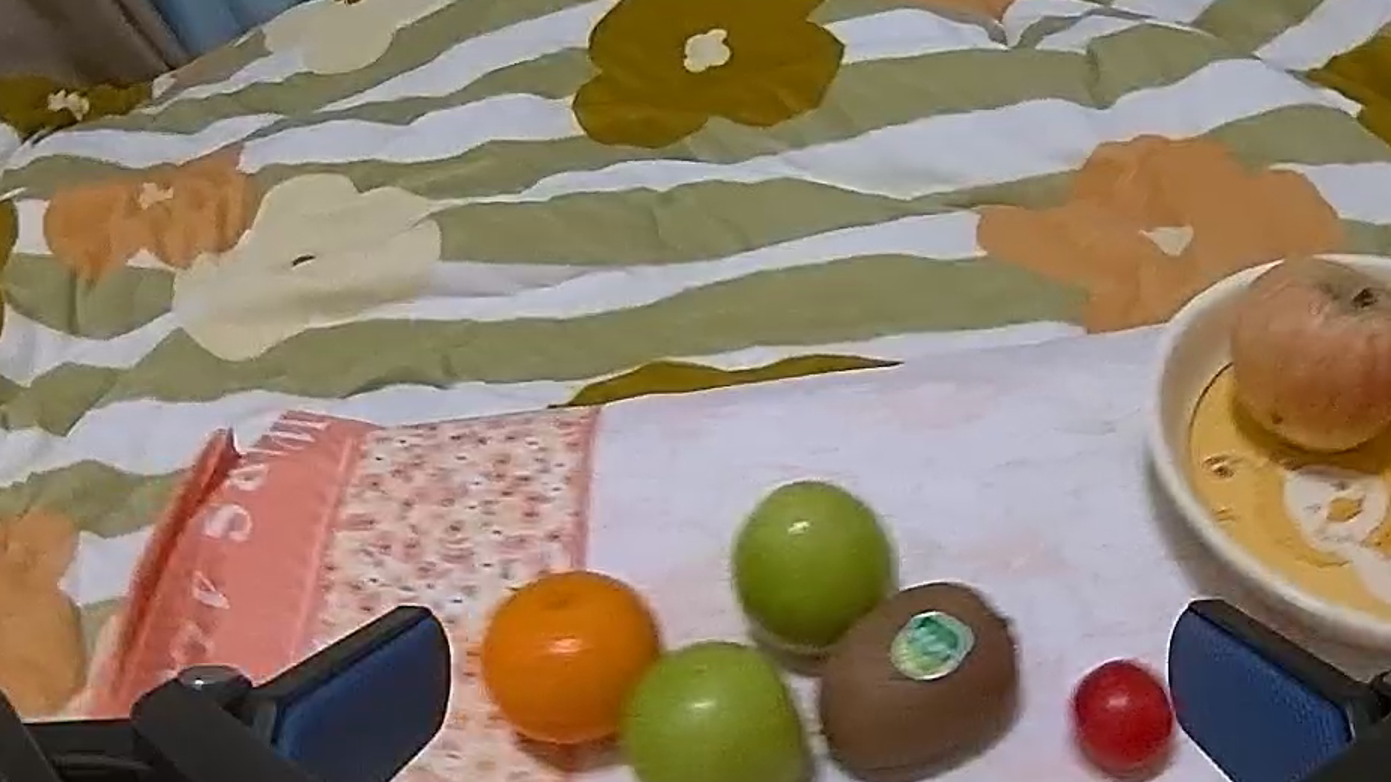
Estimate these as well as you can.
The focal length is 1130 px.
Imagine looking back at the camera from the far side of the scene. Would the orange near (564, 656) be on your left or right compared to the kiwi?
right

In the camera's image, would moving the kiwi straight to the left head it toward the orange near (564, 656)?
yes

